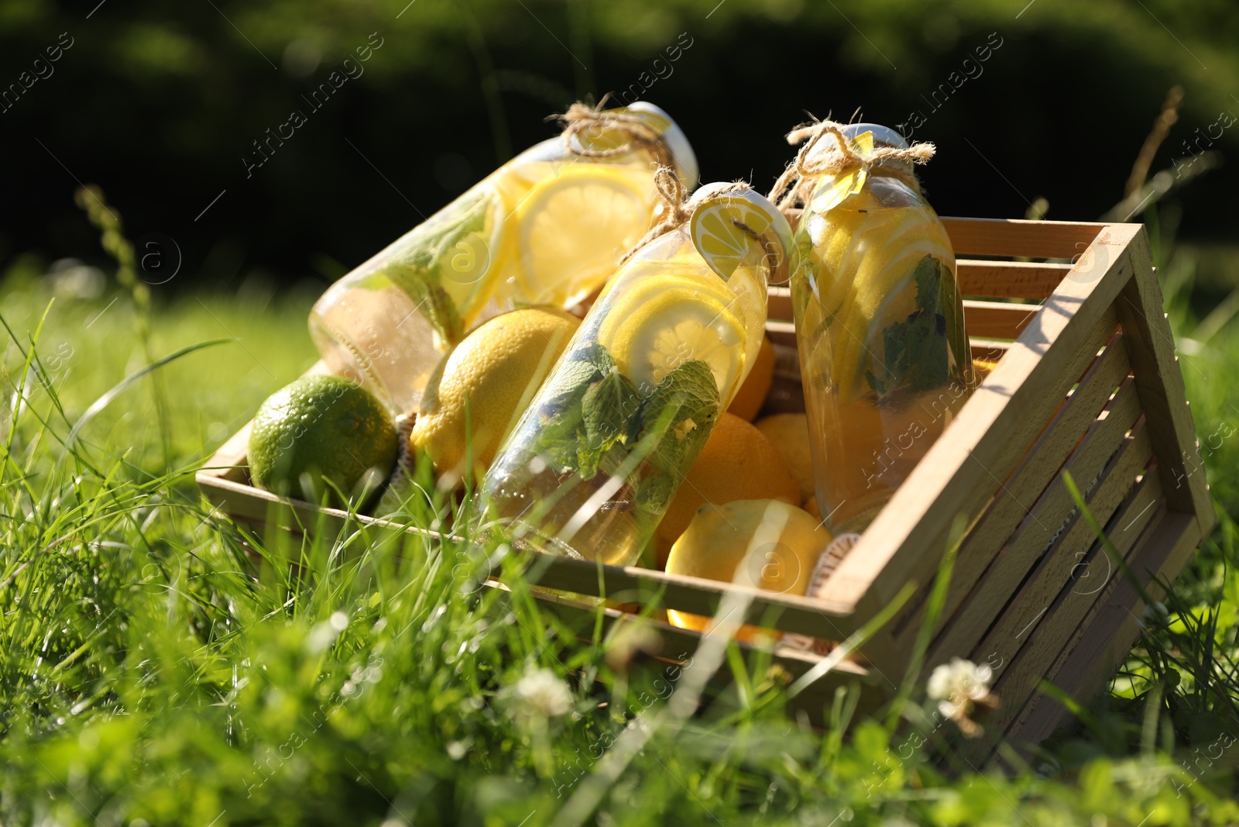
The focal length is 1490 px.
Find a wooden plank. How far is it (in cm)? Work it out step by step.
Position in the image: (986, 433)
Opposite edges: (856, 604), (1135, 229)
Size in pixels = sqrt((1135 - 856)^2 + (604 - 229)^2) = 467 px
Real size ≈ 16.2 cm
Depth = focal length * real size / size in pixels = 1490 * 16.2 / 467 = 51.7 cm
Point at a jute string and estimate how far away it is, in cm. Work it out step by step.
Position in the image: (839, 163)
Opposite edges: (784, 170), (935, 150)
Size in pixels = sqrt((935 - 784)^2 + (170 - 150)^2) = 152 px
Real size ≈ 6.1 cm
Depth = focal length * real size / size in pixels = 1490 * 6.1 / 152 = 59.8 cm
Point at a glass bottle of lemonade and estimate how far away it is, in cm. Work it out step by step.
Position in the image: (873, 316)
Opposite edges: (866, 126), (870, 521)
Size in pixels = sqrt((870 - 866)^2 + (521 - 126)^2) = 395 px
Real size ≈ 15.4 cm
Depth = focal length * real size / size in pixels = 1490 * 15.4 / 395 = 58.1 cm
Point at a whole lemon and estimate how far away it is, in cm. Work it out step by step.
Position in the image: (489, 388)
Opposite edges: (430, 460), (551, 308)
Size in pixels = sqrt((551 - 430)^2 + (460 - 308)^2) = 194 px
Real size ≈ 8.2 cm
Depth = focal length * real size / size in pixels = 1490 * 8.2 / 194 = 63.0 cm
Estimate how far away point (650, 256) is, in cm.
61.0
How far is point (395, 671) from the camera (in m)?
0.49
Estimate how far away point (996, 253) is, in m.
0.66
